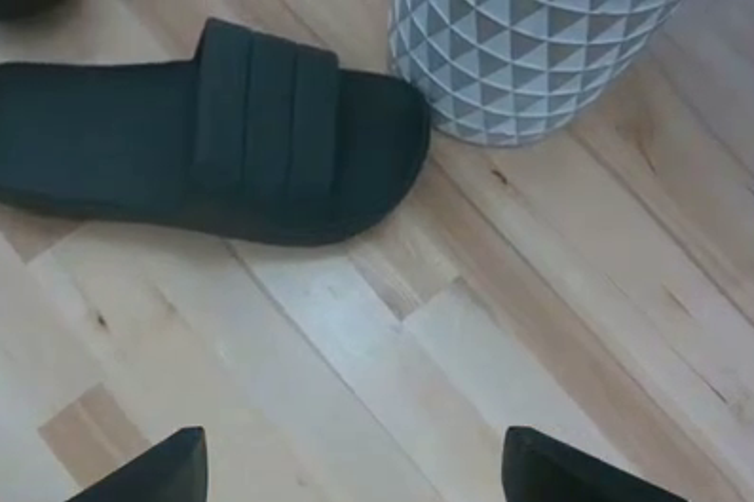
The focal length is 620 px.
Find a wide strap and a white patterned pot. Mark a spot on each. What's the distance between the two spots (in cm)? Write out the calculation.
Wide strap: at (268, 77), depth: about 28.8 cm
White patterned pot: at (509, 61), depth: about 28.3 cm
Offset across the image: about 11.2 cm
Depth offset = 28.8 - 28.3 = 0.5 cm
Straight-line distance = sqrt(offset across the image^2 + depth offset^2) = sqrt(11.2^2 + 0.5^2) = 11.2 cm
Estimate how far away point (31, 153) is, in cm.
30.3
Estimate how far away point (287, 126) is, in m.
0.288
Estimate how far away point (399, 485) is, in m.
0.307
